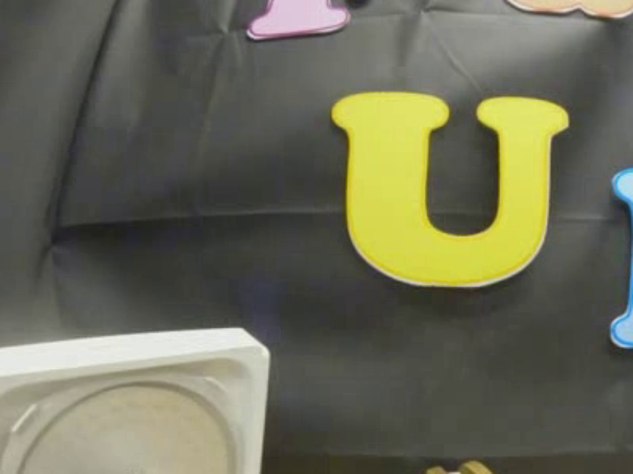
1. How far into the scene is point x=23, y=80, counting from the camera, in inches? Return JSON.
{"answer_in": 30.8}
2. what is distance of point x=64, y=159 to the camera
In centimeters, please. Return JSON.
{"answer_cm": 88.2}
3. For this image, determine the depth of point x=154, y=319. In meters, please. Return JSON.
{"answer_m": 0.829}
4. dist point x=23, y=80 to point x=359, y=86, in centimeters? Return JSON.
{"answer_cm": 61.3}
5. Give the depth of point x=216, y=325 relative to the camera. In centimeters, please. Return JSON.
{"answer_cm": 80.5}
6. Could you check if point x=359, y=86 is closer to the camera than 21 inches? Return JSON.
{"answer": false}
